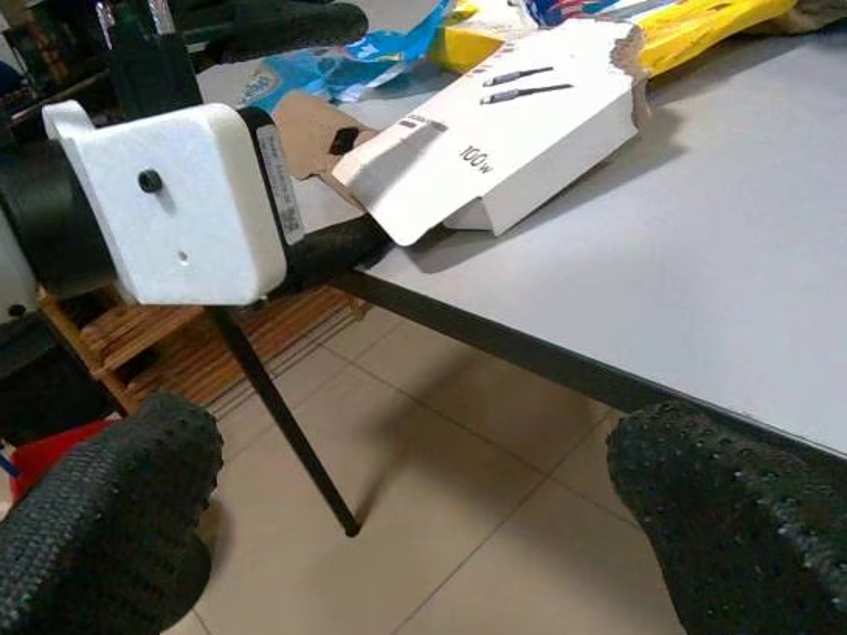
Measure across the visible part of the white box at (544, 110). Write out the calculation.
Actual size ≈ 11.7 cm
Endpoints: (380, 224), (640, 44)
Size in pixels = √((640 - 380)² + (224 - 44)²) = 316 px
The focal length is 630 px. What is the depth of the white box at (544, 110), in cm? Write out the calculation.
Depth = focal length · actual size / size in pixels = 630 · 11.7 / 316 = 23.3 cm
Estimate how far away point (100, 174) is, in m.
0.162
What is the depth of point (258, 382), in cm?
81.0
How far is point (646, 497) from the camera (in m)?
0.092
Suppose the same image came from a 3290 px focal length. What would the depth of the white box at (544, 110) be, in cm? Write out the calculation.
Depth = focal length · actual size / size in pixels = 3290 · 11.7 / 316 = 121.8 cm
